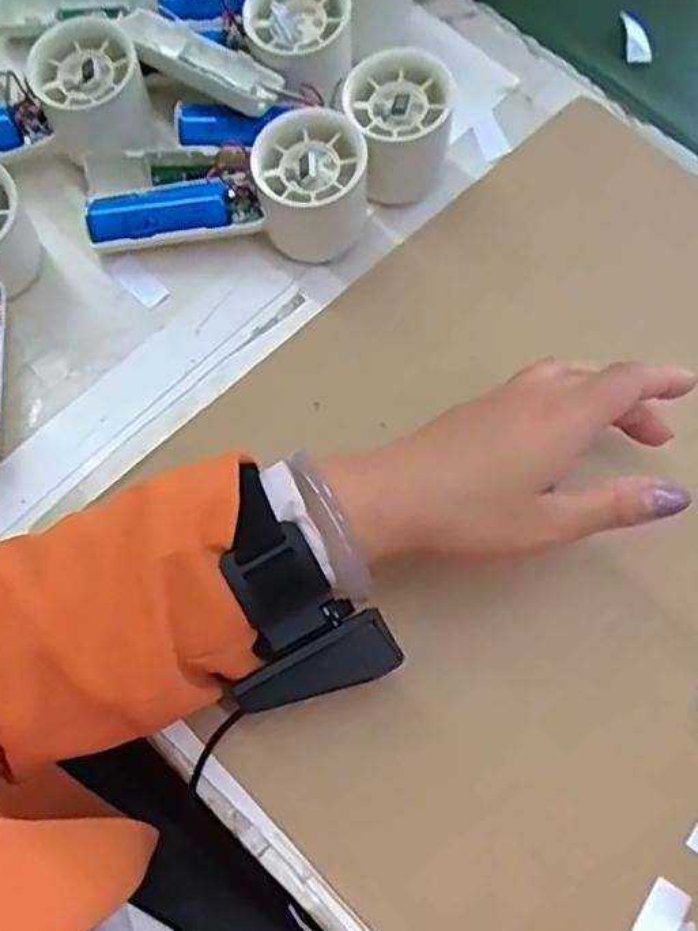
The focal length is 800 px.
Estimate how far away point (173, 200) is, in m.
0.416
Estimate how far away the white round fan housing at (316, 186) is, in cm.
42.4
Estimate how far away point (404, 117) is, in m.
0.407
